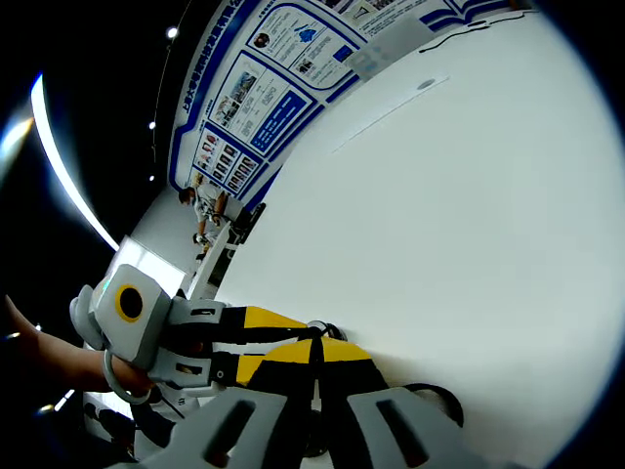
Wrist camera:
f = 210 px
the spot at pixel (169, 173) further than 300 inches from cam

no

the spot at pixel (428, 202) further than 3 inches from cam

yes

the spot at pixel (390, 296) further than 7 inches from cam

no

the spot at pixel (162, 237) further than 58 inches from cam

yes

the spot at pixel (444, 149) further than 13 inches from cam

no

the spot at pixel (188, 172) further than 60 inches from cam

yes

